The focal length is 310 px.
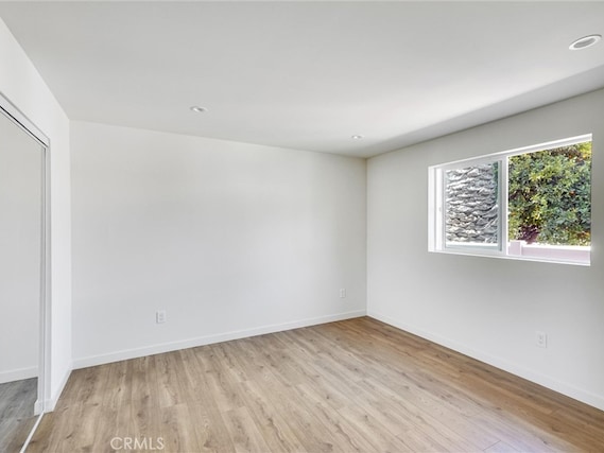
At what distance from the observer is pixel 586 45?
1692mm

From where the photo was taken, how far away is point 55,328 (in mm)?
2245

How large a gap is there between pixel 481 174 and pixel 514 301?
1.28 meters

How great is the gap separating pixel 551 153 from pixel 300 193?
2.56 m

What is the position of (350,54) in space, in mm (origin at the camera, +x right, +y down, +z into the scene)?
(281, -993, 1780)

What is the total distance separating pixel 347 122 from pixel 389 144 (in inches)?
40.0

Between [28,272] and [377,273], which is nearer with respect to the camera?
[28,272]

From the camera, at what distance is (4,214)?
5.15 feet

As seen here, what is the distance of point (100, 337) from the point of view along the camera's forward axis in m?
2.93

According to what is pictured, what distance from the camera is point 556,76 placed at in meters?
2.06

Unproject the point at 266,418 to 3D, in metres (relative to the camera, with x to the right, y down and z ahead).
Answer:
(-0.24, 1.33, 2.13)

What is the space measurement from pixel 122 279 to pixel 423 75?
124 inches

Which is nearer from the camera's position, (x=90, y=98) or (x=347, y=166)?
(x=90, y=98)

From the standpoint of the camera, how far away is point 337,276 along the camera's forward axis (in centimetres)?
432

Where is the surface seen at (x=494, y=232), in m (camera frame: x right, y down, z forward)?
(1.90, 0.06, 3.08)

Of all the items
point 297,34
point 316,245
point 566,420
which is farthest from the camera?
point 316,245

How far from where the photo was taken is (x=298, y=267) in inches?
159

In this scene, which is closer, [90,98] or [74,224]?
[90,98]

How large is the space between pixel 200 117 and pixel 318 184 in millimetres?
1858

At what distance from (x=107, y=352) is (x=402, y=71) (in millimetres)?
3505

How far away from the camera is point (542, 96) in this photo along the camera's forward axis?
2.35 meters

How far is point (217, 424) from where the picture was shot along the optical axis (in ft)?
6.73

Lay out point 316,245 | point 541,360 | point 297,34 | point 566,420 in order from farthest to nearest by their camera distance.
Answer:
point 316,245, point 541,360, point 566,420, point 297,34
